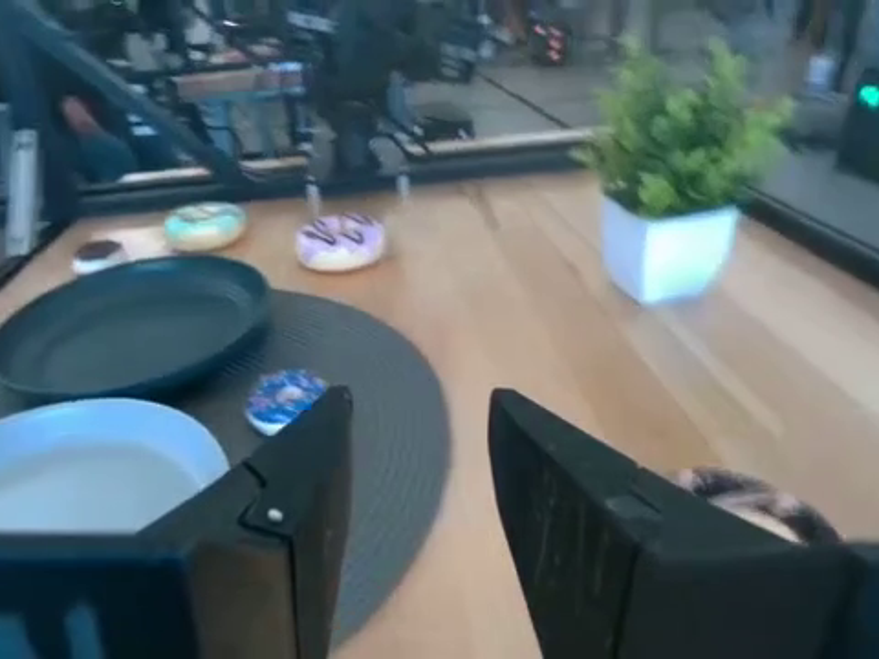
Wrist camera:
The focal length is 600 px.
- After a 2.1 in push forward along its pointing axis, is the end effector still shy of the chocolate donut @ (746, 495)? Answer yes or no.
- yes
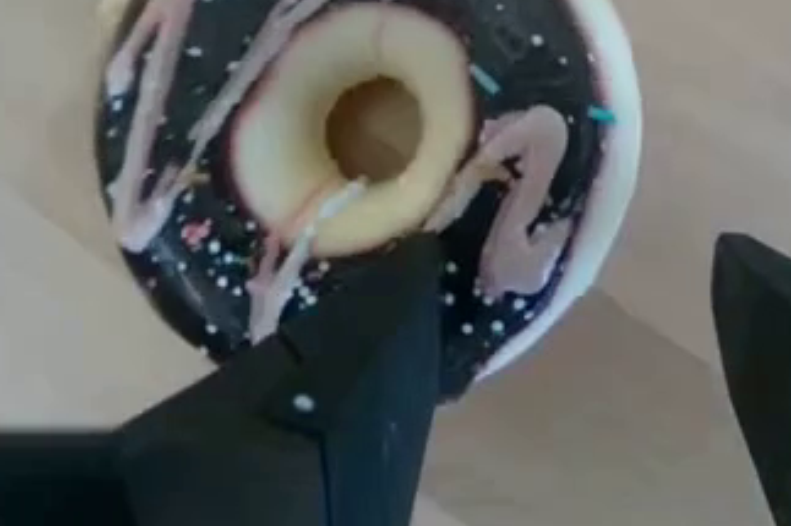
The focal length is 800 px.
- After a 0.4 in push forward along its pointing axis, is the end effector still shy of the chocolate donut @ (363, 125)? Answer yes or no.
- yes
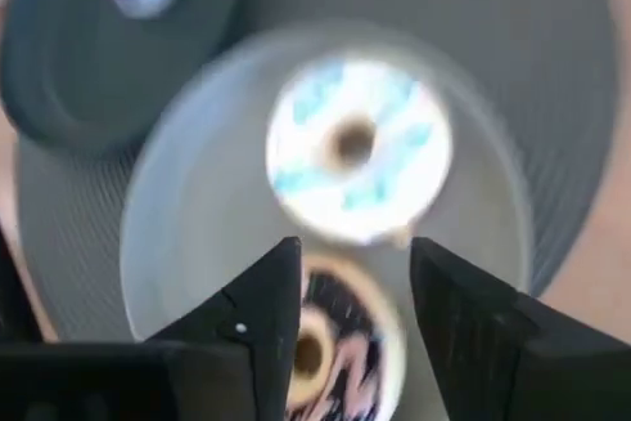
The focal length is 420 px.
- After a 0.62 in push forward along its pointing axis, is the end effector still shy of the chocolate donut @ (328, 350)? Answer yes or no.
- yes
